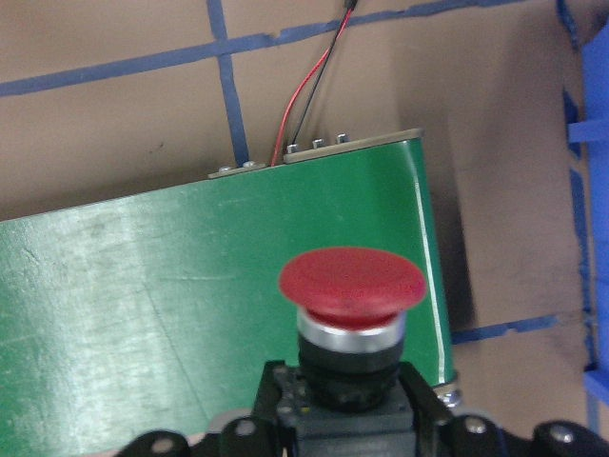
> Report the depth value at the surface at (x=142, y=429). In meters, please.
Looks like 0.27 m.
> Checking: how far is the surface at (x=186, y=316) from my camera right now (meters)?
The surface at (x=186, y=316) sits about 0.26 m away.
> How far away does the surface at (x=268, y=357) sit from the point where this was shot (meters)?
I'd estimate 0.27 m.
> How far is the surface at (x=47, y=377) from me, looking through this camera (meters)?
0.27 m.
> How far is the surface at (x=79, y=289) from me, looking through this camera (meters)?
The camera is 0.26 m from the surface at (x=79, y=289).
> Looking at this photo, is the surface at (x=371, y=190) or the surface at (x=580, y=79) farther from where the picture was taken?
the surface at (x=580, y=79)
